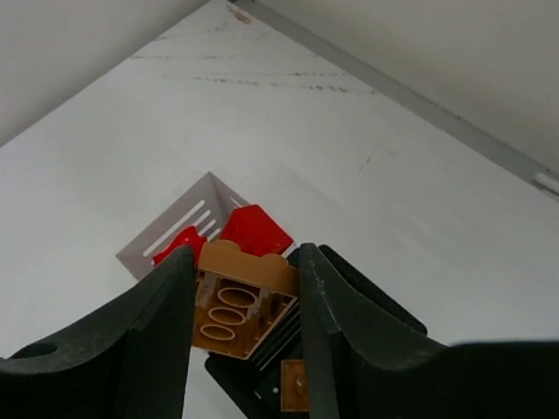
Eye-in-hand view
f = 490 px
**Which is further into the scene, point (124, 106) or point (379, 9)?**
Point (124, 106)

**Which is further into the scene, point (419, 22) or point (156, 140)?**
Point (156, 140)

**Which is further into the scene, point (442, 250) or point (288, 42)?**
Point (288, 42)

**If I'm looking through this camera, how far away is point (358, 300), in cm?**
~9.9 cm

